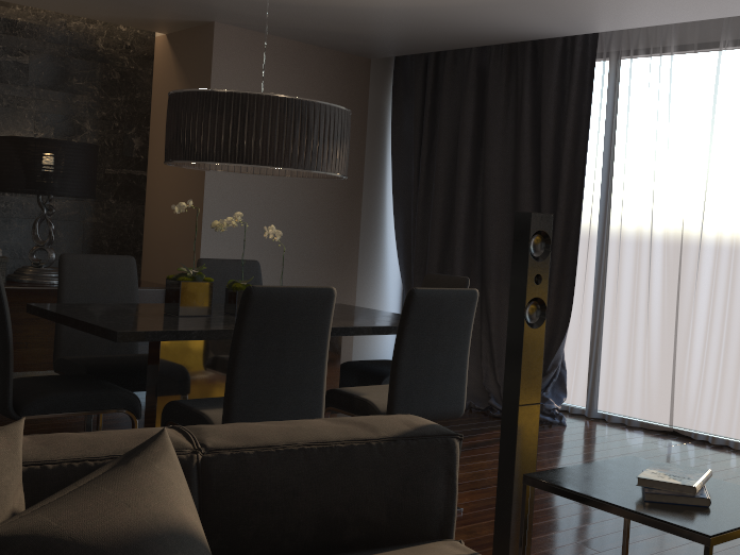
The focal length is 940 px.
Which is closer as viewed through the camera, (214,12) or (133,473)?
(133,473)

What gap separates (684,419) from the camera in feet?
18.5

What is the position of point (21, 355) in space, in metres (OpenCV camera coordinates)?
(-2.12, 0.48, 6.26)

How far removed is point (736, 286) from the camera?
17.5 feet

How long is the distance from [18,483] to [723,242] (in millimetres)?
4485

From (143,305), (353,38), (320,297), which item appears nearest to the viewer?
(320,297)

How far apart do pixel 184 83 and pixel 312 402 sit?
390 cm

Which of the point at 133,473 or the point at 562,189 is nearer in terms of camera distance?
the point at 133,473

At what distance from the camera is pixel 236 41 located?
21.7 ft

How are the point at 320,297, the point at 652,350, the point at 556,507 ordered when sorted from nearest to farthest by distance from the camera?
the point at 320,297 → the point at 556,507 → the point at 652,350

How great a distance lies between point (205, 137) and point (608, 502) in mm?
2465

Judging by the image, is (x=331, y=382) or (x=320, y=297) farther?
(x=331, y=382)

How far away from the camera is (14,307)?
20.4ft

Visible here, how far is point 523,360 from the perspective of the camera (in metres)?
2.77

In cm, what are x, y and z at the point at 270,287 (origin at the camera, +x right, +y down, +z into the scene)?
(-34, 3, 338)

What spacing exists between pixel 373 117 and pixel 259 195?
3.91ft

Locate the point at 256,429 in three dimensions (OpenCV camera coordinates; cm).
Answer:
(-27, 37, 240)

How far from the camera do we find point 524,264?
2.76 meters

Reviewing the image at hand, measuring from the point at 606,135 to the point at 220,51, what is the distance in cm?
266

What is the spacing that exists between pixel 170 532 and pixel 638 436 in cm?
429

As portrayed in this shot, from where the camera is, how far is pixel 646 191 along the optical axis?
19.2ft

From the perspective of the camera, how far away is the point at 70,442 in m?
2.21

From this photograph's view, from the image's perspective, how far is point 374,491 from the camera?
7.80 feet
